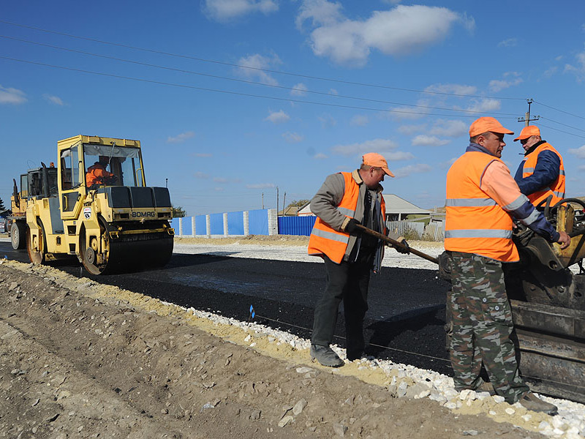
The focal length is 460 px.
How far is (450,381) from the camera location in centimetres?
353

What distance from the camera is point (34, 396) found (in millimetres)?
4320

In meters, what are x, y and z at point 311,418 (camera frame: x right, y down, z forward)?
(0.13, 1.36, 3.15)

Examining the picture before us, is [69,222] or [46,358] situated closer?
[46,358]

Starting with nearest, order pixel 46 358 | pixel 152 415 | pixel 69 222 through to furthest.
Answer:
1. pixel 152 415
2. pixel 46 358
3. pixel 69 222

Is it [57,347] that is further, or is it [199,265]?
[199,265]

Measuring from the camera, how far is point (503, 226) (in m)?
3.06

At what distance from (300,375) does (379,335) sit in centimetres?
166

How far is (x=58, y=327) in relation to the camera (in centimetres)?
646

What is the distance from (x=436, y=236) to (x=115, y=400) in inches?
783

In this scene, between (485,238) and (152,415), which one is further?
(152,415)

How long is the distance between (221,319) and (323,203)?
2887 mm

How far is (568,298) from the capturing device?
3148mm

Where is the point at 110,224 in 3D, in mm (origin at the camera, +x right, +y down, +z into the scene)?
(-3983, 104, 10070)

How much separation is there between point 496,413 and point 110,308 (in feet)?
17.4

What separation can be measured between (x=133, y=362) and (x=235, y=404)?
5.77 ft

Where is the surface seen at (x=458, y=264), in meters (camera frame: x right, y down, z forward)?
(1.15, 0.31, 3.19)

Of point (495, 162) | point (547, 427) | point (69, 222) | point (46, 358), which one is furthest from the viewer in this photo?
point (69, 222)

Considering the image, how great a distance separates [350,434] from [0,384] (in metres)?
3.85

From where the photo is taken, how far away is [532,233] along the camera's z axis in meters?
3.22

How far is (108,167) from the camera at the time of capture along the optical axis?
11.1 metres

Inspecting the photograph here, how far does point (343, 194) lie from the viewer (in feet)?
12.6

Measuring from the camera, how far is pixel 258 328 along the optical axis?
17.9 feet
